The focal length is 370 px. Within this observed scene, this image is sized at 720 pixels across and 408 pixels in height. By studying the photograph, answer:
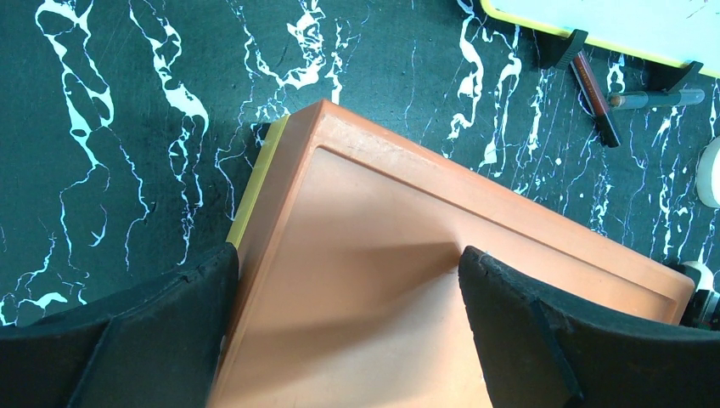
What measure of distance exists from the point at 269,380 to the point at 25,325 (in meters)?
0.200

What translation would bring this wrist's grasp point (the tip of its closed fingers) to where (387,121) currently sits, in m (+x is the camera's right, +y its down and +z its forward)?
(0.029, -0.085, 0.135)

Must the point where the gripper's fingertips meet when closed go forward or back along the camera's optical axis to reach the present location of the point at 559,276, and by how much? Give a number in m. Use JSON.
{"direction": "forward", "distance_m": 0.022}

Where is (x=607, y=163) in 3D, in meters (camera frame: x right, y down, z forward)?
(0.258, -0.045, 0.368)

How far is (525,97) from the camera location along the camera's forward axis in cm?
32.2

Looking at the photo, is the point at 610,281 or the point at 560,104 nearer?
the point at 610,281

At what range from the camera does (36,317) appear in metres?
0.229

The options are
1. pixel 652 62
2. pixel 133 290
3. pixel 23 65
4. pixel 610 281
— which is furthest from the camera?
pixel 652 62

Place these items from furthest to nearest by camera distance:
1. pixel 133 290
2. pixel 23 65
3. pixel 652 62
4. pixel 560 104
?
pixel 652 62, pixel 560 104, pixel 23 65, pixel 133 290

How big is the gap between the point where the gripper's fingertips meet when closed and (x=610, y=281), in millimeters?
140

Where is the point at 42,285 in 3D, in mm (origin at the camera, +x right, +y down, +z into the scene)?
(-195, 49, 227)

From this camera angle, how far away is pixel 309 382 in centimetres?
13.7

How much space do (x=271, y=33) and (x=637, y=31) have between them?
29.4 cm

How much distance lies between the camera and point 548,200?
351mm

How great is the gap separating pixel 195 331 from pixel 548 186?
33.8cm

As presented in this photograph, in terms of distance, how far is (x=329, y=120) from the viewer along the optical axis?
11.7 centimetres

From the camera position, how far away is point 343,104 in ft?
0.888

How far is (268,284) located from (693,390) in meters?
0.106

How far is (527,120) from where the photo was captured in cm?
32.7

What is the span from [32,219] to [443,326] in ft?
0.805

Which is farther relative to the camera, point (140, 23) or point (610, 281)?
point (140, 23)

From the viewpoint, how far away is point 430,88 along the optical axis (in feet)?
0.955

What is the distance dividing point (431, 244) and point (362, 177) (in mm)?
40

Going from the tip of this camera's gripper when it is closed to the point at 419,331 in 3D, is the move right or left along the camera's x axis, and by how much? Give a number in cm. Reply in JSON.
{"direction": "right", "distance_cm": 2.9}

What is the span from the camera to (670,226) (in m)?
0.417

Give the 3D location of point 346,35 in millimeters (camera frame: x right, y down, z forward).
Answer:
(-5, -124, 263)

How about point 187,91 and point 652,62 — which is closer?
point 187,91
